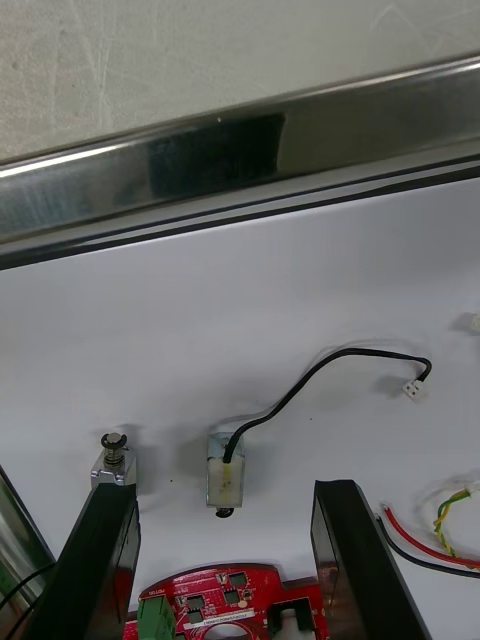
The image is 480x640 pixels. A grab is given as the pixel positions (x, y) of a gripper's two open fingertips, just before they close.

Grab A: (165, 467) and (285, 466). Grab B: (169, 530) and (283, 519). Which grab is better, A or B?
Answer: A

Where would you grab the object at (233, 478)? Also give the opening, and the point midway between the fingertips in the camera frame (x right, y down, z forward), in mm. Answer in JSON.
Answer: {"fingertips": [[172, 469], [278, 466]], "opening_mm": 33, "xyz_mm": [-1, 49, 121]}

